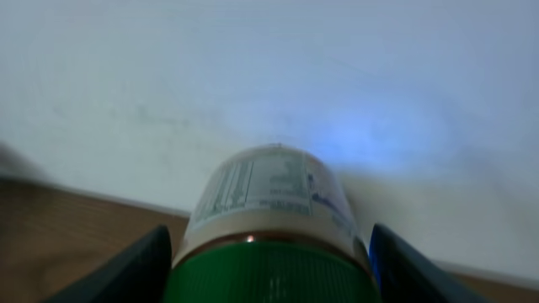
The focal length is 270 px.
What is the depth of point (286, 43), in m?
0.182
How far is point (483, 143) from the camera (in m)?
0.193
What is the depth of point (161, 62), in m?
0.215
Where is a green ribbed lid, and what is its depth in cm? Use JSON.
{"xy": [255, 272], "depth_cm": 6.3}
